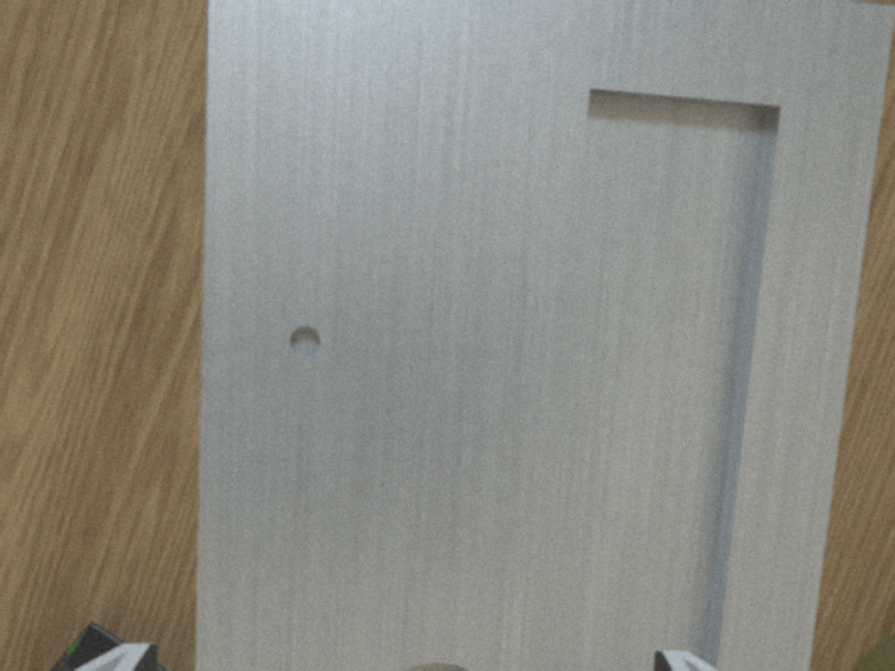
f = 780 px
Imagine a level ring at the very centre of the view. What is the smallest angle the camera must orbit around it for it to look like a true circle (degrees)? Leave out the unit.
12
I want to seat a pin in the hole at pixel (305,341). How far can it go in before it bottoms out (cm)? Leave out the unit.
0.3
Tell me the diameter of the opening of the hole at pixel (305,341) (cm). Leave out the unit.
0.5
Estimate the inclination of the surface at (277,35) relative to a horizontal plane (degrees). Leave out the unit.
0
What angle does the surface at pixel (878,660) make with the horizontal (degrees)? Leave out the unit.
90
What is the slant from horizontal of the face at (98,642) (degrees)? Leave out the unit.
90
